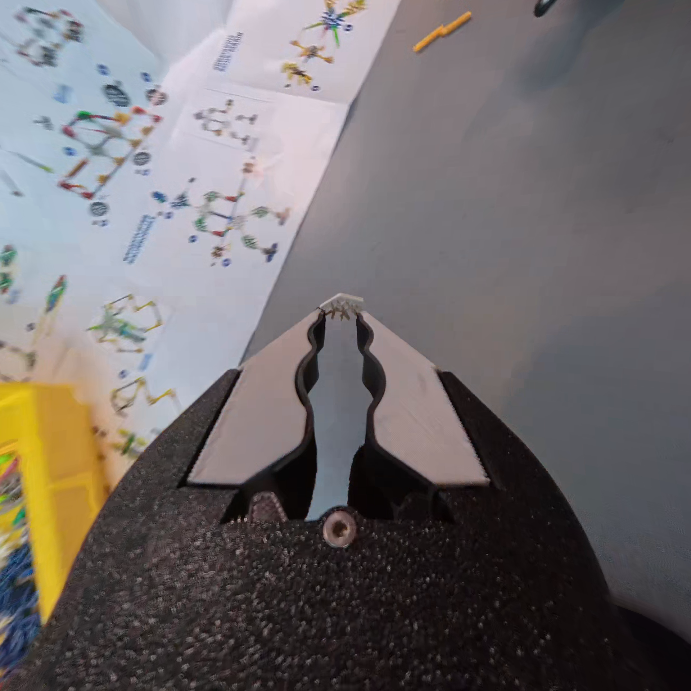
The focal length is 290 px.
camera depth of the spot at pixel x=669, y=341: 0.18m.
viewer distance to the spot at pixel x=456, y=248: 0.20m.
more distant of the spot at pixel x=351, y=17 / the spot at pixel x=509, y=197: The spot at pixel x=351, y=17.
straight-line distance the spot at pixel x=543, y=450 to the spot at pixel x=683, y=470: 0.07m.
